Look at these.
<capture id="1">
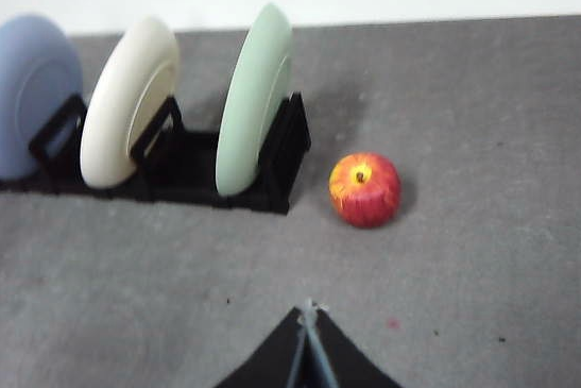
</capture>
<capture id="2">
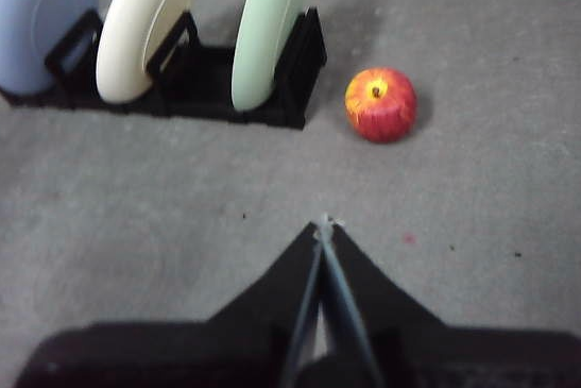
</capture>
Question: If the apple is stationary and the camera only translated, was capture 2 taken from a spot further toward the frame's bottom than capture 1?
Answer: yes

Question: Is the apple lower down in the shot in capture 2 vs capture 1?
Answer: no

